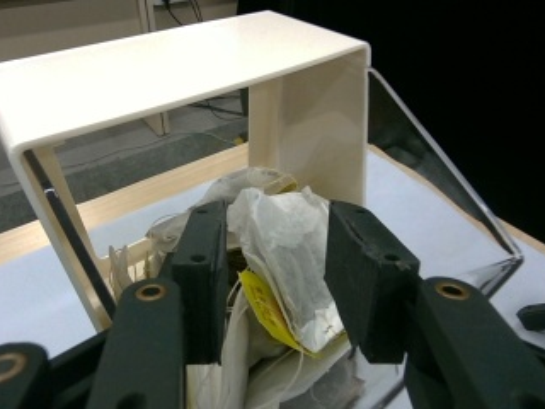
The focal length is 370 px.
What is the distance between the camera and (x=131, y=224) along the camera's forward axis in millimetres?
418

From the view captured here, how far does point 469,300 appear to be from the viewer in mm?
66

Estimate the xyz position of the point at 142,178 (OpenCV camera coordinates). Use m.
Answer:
(-0.568, -0.115, 1.574)

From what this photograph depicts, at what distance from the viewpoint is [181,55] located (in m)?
0.14

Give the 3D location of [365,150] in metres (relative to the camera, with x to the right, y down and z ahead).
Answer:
(0.043, -0.025, 0.176)

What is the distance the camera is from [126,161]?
165.8cm

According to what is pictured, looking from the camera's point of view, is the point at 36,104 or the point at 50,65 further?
the point at 50,65

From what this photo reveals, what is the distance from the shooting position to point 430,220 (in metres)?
0.16

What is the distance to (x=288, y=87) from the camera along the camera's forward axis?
0.20 meters

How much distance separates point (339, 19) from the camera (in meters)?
1.23

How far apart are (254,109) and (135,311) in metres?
0.17

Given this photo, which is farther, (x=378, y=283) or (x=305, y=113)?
(x=305, y=113)

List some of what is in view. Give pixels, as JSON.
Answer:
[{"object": "clear box", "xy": [433, 161]}, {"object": "tea bag", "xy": [288, 247]}]

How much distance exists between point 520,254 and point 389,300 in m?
0.09

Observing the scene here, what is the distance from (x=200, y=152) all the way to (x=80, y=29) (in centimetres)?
68.8

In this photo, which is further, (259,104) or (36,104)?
(259,104)

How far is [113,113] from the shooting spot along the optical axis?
3.92 inches

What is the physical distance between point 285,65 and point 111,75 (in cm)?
6.0
